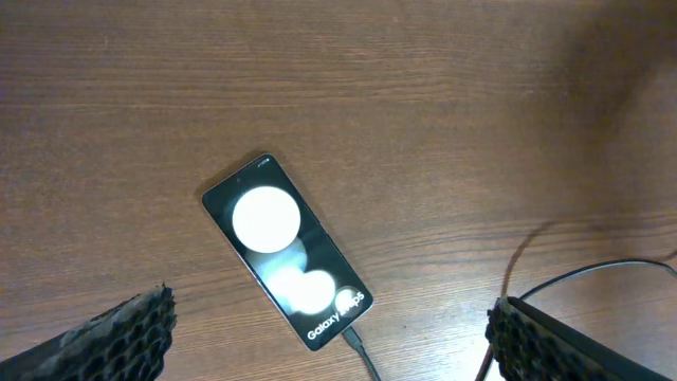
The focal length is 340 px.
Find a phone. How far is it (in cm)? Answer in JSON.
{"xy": [255, 204], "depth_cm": 28.9}
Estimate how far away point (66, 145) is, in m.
0.27
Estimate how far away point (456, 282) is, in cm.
33.2
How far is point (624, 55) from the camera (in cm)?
40.1
